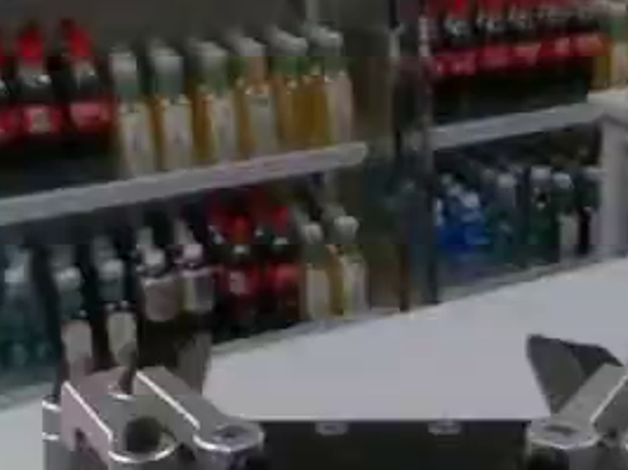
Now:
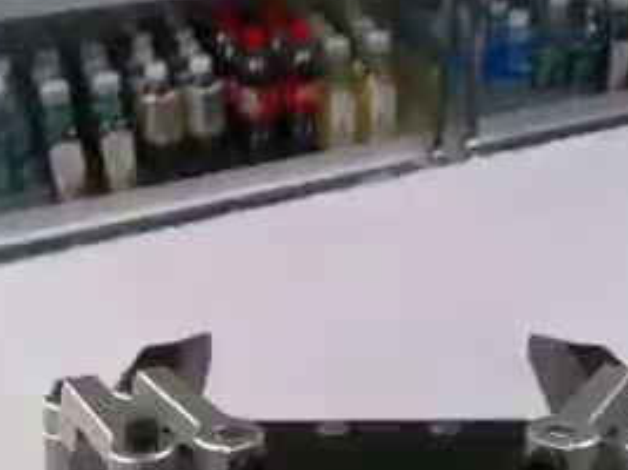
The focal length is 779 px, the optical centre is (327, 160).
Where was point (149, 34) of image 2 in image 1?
[149, 227]
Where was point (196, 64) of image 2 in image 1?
[189, 251]
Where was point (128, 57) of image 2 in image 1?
[131, 248]
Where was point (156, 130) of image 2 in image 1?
[154, 309]
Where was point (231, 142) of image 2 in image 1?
[221, 318]
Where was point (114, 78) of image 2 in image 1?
[119, 266]
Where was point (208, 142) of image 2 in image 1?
[200, 318]
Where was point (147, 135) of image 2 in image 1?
[146, 314]
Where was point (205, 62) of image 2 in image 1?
[197, 249]
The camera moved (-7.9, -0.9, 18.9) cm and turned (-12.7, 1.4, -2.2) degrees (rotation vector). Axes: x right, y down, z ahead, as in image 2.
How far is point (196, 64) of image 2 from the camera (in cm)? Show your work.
Same point in image 1: (189, 251)
Lens distortion: small
With the camera's turn undone = (189, 251) rotated by (12.7, -1.4, 2.2) degrees = (169, 72)
Disparity in x = 169 − 196 = -27 px
Pixels from centre = 169 − 327 = -158 px
Depth = (focal length × move right − pixels from centre × move ahead) / disparity = (779 × (-7.9) − (-158) × 18.9) / (-27) = (-6154.1 − (-2986.2)) / (-27) = -3167.9 / (-27) = 117.3 cm
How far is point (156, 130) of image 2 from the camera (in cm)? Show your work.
Same point in image 1: (154, 309)
Lens distortion: small
With the camera's turn undone = (154, 309) rotated by (12.7, -1.4, 2.2) degrees = (135, 128)
Disparity in x = 135 − 156 = -21 px
Pixels from centre = 135 − 327 = -192 px
Depth = (focal length × move right − pixels from centre × move ahead) / disparity = (779 × (-7.9) − (-192) × 18.9) / (-21) = (-6154.1 − (-3628.8)) / (-21) = -2525.3 / (-21) = 120.3 cm
